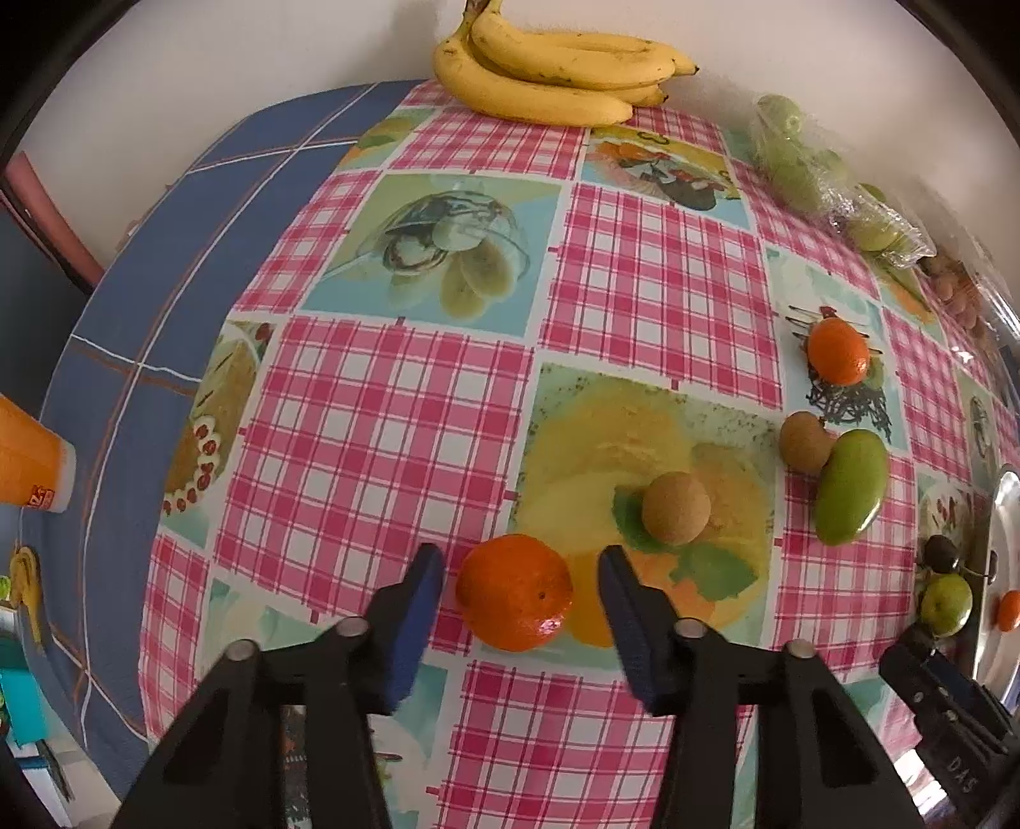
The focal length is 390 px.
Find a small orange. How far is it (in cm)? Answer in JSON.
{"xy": [515, 591], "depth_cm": 10.5}
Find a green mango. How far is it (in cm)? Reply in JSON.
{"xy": [848, 464], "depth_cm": 12.1}
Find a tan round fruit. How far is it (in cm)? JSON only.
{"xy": [674, 505], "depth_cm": 12.4}
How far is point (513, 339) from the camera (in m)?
0.162
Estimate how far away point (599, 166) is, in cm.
20.3
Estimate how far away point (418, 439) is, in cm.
14.9
